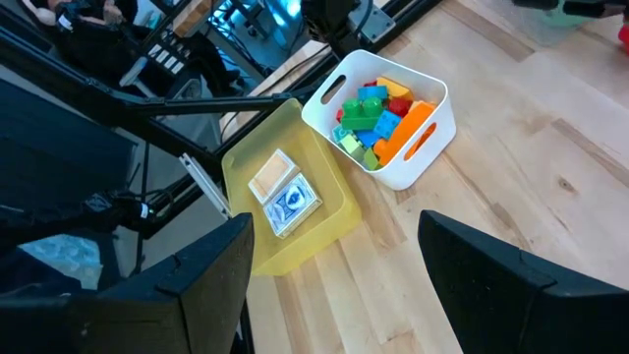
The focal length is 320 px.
<question>how far between point (371,26) and point (79,233)
Give it in inches.</question>
<answer>114.3 inches</answer>
<question>I need to know which is nearer the camera, point (371,26) or point (332,278).</question>
<answer>point (332,278)</answer>
<question>Point (238,50): more than 40 inches from the lens or not?</question>
<answer>yes</answer>
<question>Of point (243,147) and point (356,318), which has the smaller depth?</question>
<answer>point (356,318)</answer>
<question>Work out how far point (79,233) is from the camera's viewpoint. Give it in inches.</question>
<answer>100.5 inches</answer>
<question>How far is point (328,253) from where the picture was taken? Give it in inches.</question>
<answer>18.2 inches</answer>
